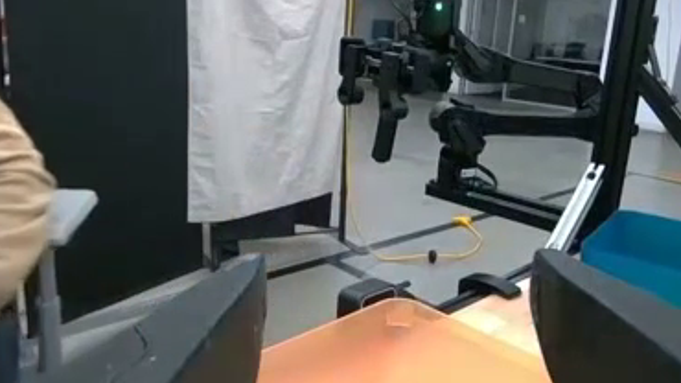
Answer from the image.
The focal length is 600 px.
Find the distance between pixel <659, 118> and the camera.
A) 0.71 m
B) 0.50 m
A
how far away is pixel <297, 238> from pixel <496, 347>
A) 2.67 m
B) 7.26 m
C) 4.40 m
A
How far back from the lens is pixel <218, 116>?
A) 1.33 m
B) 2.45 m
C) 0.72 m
B
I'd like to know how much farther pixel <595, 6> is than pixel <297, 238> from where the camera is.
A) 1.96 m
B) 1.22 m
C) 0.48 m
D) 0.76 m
A
